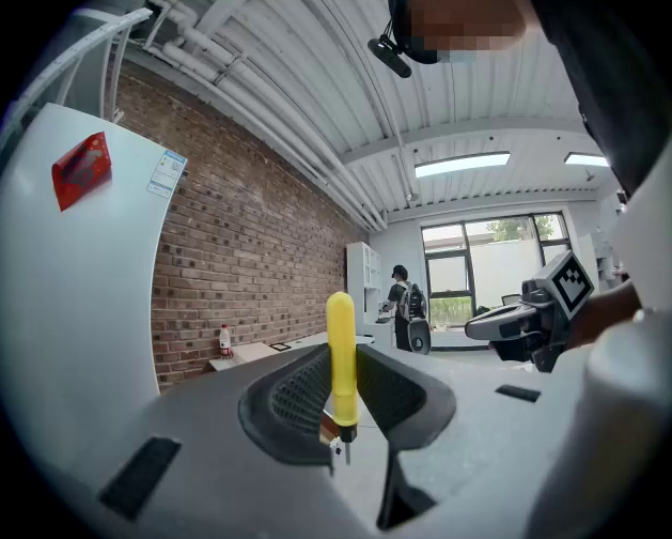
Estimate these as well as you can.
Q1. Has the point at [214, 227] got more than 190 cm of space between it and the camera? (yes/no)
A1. No.

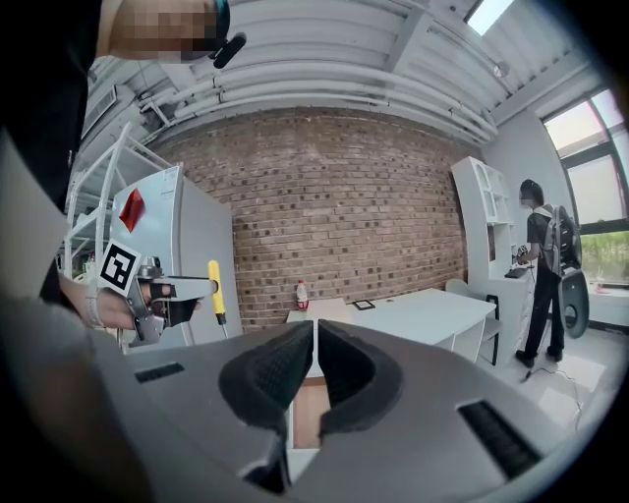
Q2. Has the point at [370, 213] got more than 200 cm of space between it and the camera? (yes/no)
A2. No.

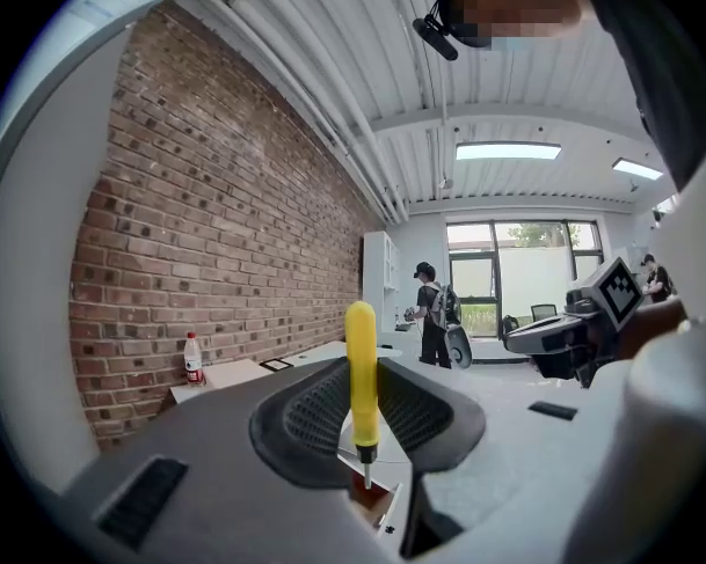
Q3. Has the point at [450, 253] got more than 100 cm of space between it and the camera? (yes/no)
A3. Yes.

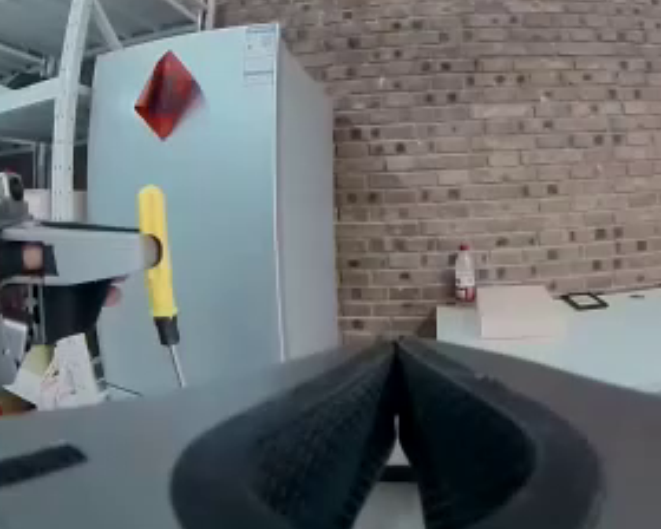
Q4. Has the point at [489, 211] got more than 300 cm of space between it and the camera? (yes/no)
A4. No.

